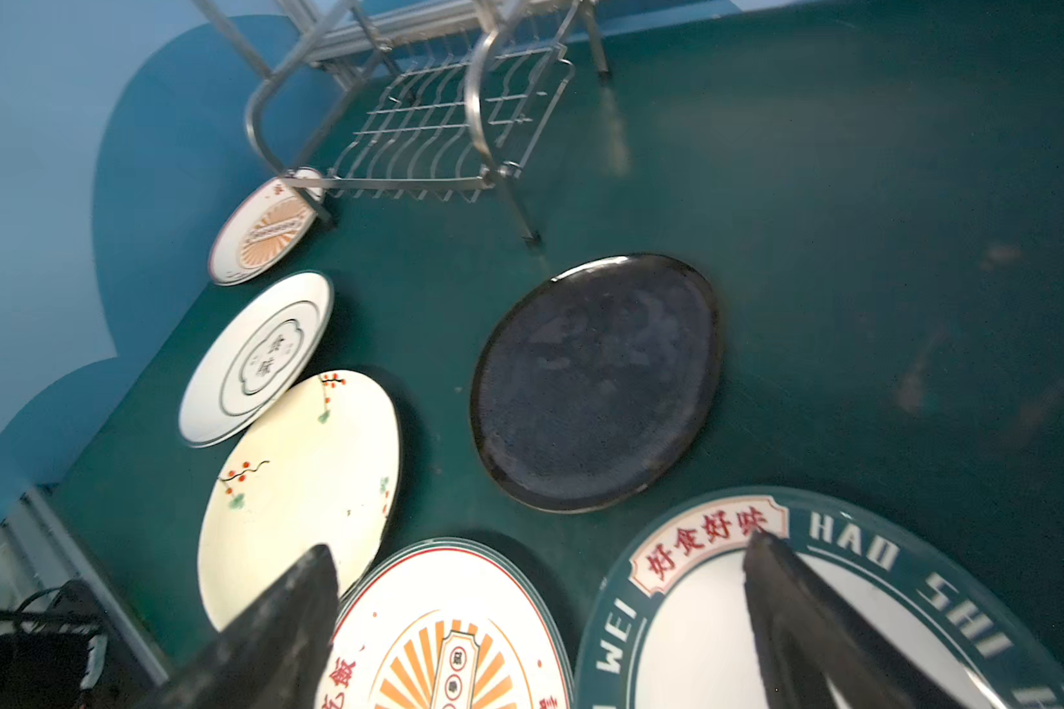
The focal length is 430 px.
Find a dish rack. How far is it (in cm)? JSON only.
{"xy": [476, 70], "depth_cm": 31.8}
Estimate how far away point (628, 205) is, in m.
0.396
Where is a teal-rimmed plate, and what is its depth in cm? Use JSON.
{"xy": [669, 676], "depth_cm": 21.9}
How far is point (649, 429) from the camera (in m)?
0.276
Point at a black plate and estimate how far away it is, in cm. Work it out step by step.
Location: (597, 373)
Edge pixels: (471, 398), (720, 370)
Size in pixels = sqrt((720 - 471)**2 + (398 - 370)**2) = 251 px
Physical size ~ 17.9 cm
Depth = focal length * physical size / size in pixels = 430 * 17.9 / 251 = 30.7 cm
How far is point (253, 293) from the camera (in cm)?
57.3
